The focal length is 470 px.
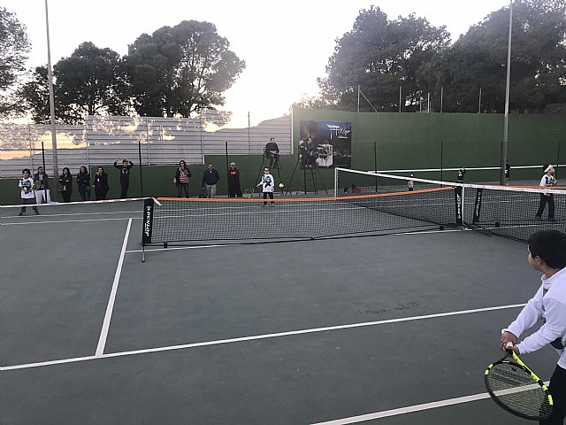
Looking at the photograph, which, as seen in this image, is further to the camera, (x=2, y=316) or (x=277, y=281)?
(x=277, y=281)

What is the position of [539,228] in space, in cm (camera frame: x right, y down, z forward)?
(693, 44, 1280)

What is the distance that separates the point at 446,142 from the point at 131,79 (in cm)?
2871

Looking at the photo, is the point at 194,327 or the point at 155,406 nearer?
the point at 155,406

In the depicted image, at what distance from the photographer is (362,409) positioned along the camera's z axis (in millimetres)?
4090

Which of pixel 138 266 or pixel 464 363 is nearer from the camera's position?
pixel 464 363

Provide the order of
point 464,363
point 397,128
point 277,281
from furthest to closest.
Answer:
point 397,128, point 277,281, point 464,363

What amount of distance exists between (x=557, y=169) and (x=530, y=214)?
762 inches

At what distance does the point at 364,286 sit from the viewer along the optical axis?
7812 millimetres

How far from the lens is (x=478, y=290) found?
7.49 metres

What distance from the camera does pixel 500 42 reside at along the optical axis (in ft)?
118

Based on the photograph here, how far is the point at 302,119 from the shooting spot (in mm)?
26047

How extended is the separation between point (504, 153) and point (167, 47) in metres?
32.8

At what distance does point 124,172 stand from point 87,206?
8.44ft

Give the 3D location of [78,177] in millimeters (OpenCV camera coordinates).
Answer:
(-9060, -1546, 20922)

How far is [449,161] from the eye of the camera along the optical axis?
29719mm

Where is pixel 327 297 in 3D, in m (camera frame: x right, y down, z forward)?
(0.69, 1.30, 7.26)

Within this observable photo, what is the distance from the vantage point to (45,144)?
22641 mm

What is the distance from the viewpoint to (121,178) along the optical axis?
21625mm

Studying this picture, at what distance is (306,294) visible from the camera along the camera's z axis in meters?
7.40

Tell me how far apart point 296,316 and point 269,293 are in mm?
1133

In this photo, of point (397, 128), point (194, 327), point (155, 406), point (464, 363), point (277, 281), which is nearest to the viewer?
point (155, 406)

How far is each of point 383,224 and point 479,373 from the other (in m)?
9.52
